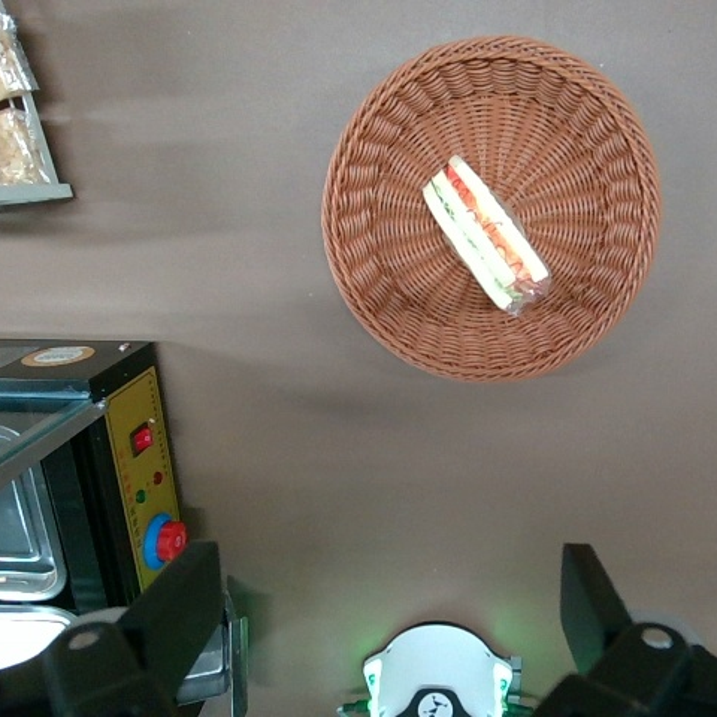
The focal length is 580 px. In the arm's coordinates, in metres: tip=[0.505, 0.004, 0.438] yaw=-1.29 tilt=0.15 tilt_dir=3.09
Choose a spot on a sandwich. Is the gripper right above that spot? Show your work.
Sandwich: pixel (489, 233)
Where the gripper would land: (444, 288)
Gap right in the picture ≈ 0.039 m
Gap up in the picture ≈ 0.060 m
Picture right, in the arm's axes = (cos(yaw), sin(yaw)) = (cos(-1.29), sin(-1.29)) = (0.277, -0.961)
Picture up, in the arm's axes = (-sin(yaw), cos(yaw)) = (0.961, 0.277)
Move = gap right × picture right + gap up × picture up = 0.039 × (0.277, -0.961) + 0.060 × (0.961, 0.277) = (0.068, -0.021) m
New position = tip + move = (0.505, 0.004) + (0.068, -0.021) = (0.573, -0.017) m
Length of the move = √(0.068² + (-0.021)²) = 0.071 m
Lined up (within 0.02 m)? 0.071 ≥ 0.02, so no
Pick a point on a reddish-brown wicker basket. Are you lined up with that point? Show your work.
Reddish-brown wicker basket: pixel (389, 166)
Where the gripper would land: (444, 288)
Gap right in the picture ≈ -0.050 m
Gap up in the picture ≈ 0.114 m
Picture right, in the arm's axes = (cos(yaw), sin(yaw)) = (cos(-1.29), sin(-1.29)) = (0.277, -0.961)
Picture up, in the arm's axes = (-sin(yaw), cos(yaw)) = (0.961, 0.277)
Move = gap right × picture right + gap up × picture up = -0.050 × (0.277, -0.961) + 0.114 × (0.961, 0.277) = (0.096, 0.080) m
New position = tip + move = (0.505, 0.004) + (0.096, 0.080) = (0.601, 0.084) m
Length of the move = √(0.096² + 0.080²) = 0.125 m
Lined up (within 0.02 m)? 0.125 ≥ 0.02, so no
